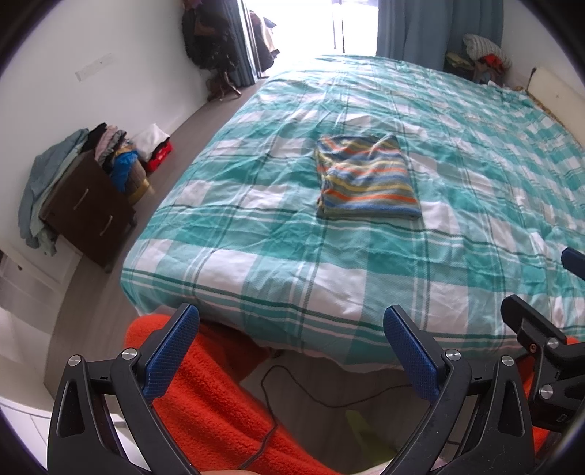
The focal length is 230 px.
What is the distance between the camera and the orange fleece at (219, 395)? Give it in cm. It's roughly 22 centimetres from the lens.
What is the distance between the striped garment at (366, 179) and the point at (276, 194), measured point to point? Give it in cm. Around 17 centimetres.
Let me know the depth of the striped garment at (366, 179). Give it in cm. Roughly 40 centimetres from the viewpoint.
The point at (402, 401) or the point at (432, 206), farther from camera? The point at (402, 401), it's more distant.
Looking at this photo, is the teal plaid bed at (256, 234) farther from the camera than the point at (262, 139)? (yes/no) No.
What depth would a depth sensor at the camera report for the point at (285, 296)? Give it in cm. 29 centimetres, roughly.
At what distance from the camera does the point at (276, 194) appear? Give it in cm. 42 centimetres.
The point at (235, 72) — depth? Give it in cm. The depth is 193 centimetres.
